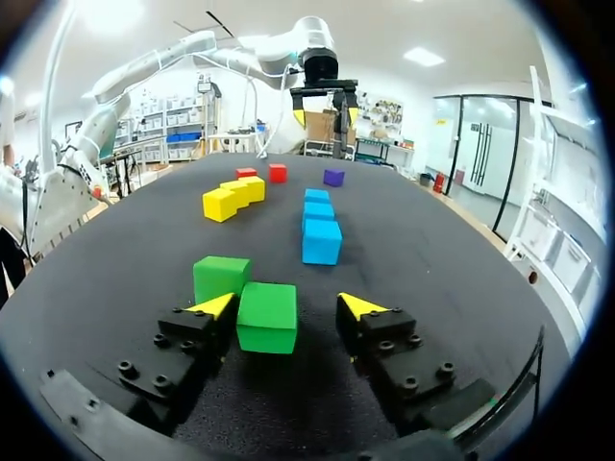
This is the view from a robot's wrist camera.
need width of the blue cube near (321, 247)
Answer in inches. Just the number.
1.3
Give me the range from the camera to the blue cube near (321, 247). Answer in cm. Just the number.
16.8
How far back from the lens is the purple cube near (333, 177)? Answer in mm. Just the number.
387
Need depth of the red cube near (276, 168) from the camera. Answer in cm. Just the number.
37.6
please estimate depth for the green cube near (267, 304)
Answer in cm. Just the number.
9.6
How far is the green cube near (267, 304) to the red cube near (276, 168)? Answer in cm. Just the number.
31.6
